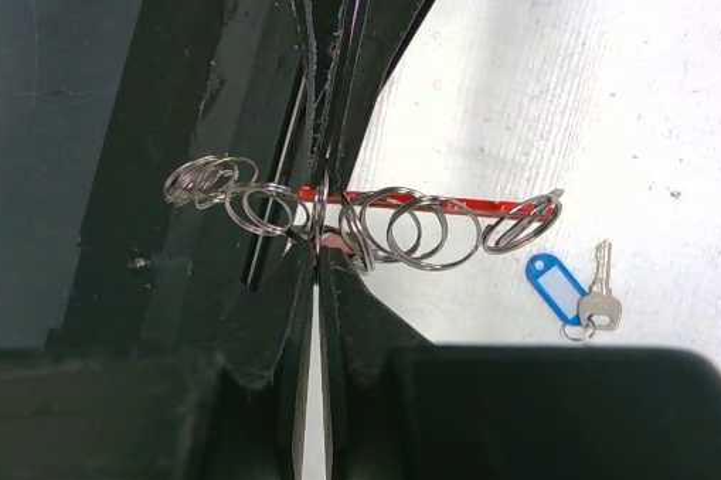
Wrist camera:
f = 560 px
Along the viewing direction, how far away is the blue-tagged key at <548, 276>?
Answer: The picture puts the blue-tagged key at <548, 276> at a depth of 337 millimetres.
width of the blue-tagged key at <548, 276>?
Answer: In reality, the blue-tagged key at <548, 276> is 21 millimetres wide.
How long is the blue-tagged key at <548, 276> please?
Answer: End to end, the blue-tagged key at <548, 276> spans about 41 millimetres.
